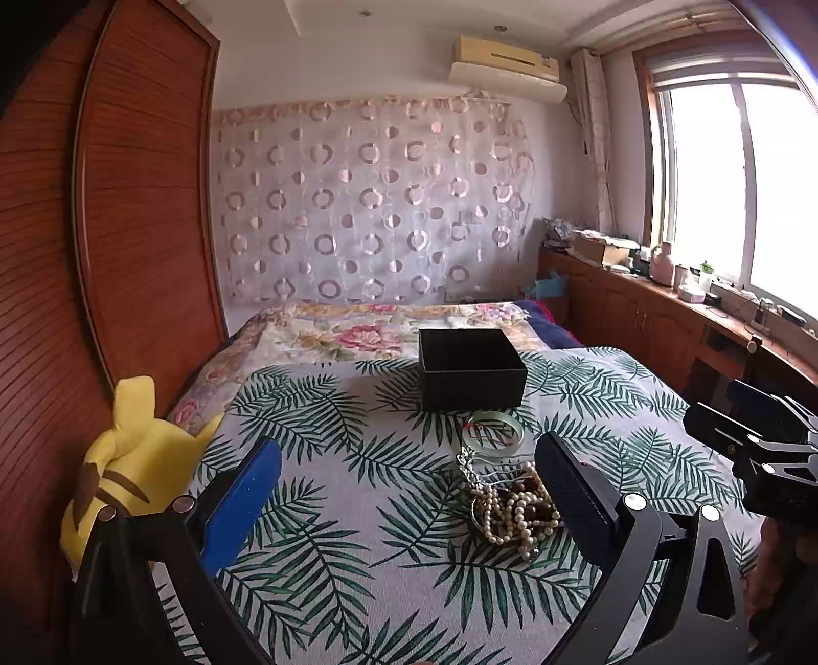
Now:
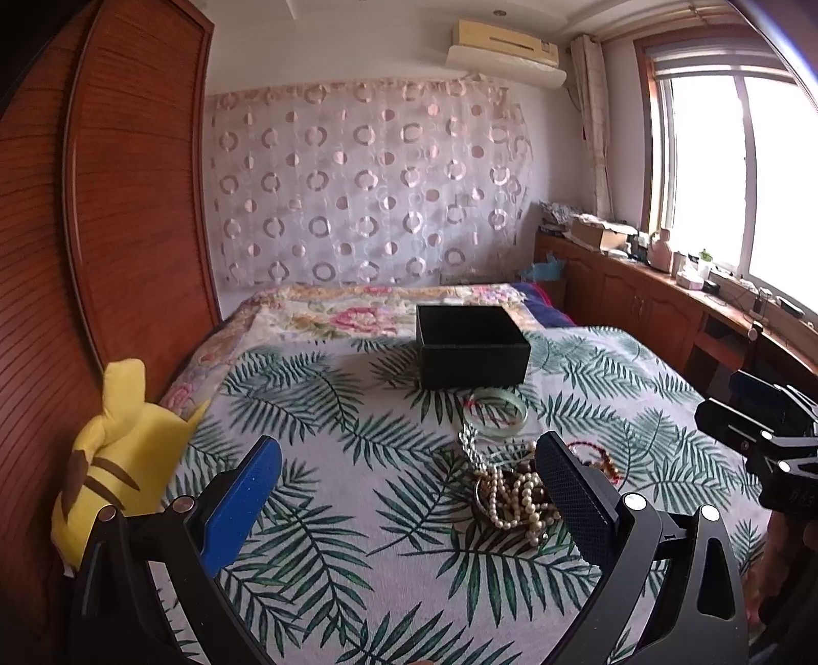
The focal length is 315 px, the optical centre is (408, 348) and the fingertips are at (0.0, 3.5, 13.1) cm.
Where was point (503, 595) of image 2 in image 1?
[495, 604]
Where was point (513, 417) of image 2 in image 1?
[510, 438]
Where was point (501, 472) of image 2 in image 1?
[496, 491]
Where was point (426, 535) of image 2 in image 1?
[424, 549]
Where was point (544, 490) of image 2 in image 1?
[536, 507]
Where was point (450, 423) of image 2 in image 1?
[449, 445]
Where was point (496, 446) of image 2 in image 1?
[492, 466]
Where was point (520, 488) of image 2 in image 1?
[513, 506]
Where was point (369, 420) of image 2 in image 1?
[373, 441]
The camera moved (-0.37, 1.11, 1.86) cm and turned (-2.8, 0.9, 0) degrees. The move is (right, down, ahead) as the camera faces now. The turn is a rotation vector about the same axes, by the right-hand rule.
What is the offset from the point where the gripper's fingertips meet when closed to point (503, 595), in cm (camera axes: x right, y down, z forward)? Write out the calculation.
Match in image 1: (495, 604)
Lens distortion: too large to triangulate
Depth ≈ 15.6 cm
Right of the camera ≈ 6.4 cm
Down from the camera ≈ 16.6 cm
From the fingertips = (right, down, depth) - fingertips = (6.4, 16.6, 15.6) - (0.0, 3.5, 13.1) = (6.4, 13.1, 2.5) cm
Between the fingers? no
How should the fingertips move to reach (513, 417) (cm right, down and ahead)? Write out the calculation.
Match in image 1: (510, 438)
Lens distortion: too large to triangulate
Depth ≈ 32.1 cm
Right of the camera ≈ 11.3 cm
Down from the camera ≈ 7.5 cm
From the fingertips = (right, down, depth) - fingertips = (11.3, 7.5, 32.1) - (0.0, 3.5, 13.1) = (11.3, 4.0, 19.0) cm
Between the fingers? no
